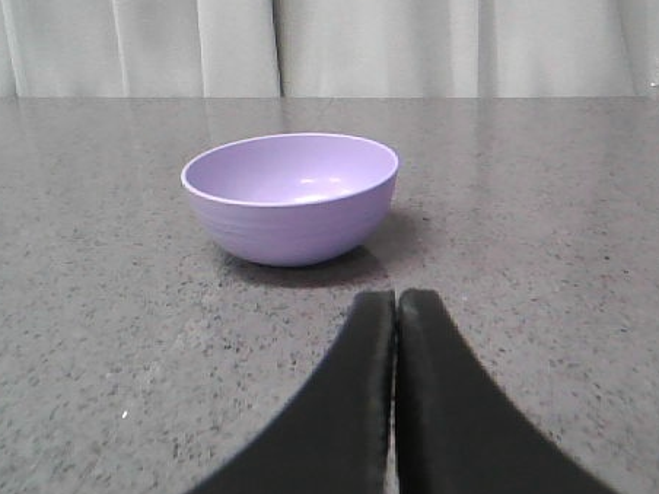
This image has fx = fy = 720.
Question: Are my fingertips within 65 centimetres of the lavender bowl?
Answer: Yes

